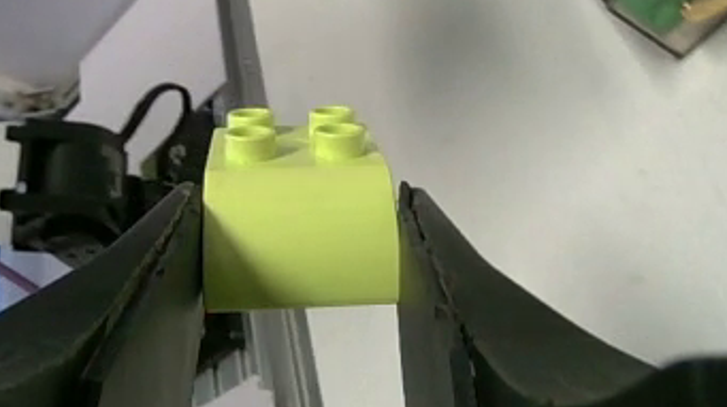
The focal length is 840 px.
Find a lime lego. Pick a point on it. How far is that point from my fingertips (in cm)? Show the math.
Where the fingertips would meet: pixel (306, 205), depth ≈ 14.9 cm
Lime lego: pixel (299, 212), depth ≈ 13.6 cm
Forward = object depth - fingertip depth = 13.6 - 14.9 = -1.3 cm
Right of the fingertips ≈ -0.1 cm
Down from the fingertips ≈ 0.0 cm
Straight-line distance = sqrt(forward^2 + right^2 + down^2) = sqrt((-1.3)^2 + (-0.1)^2 + 0.0^2) = 1.3 cm
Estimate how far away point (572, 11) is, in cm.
44.0
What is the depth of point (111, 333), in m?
0.084
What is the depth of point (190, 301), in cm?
12.1
